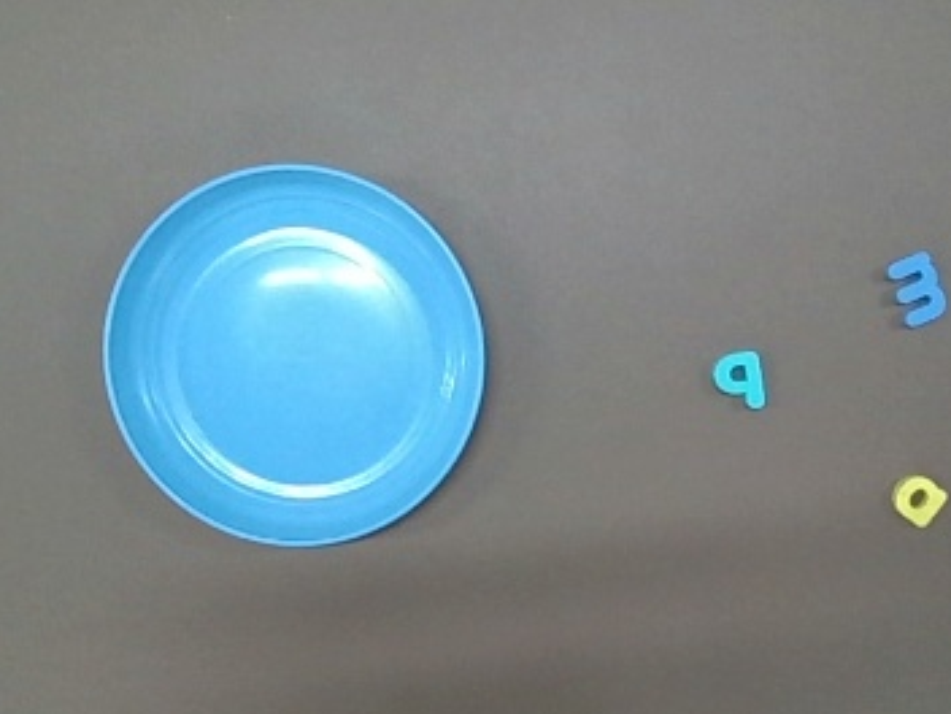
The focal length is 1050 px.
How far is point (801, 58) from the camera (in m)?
0.554
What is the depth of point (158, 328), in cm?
55.0
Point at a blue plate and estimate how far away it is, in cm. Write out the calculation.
Position in the image: (295, 355)
Edges: (104, 357), (484, 357)
Size in pixels = 484 - 104 = 380 px
True size ≈ 19.8 cm
Distance from the camera = focal length * true size / size in pixels = 1050 * 19.8 / 380 = 54.7 cm
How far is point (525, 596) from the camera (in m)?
0.582
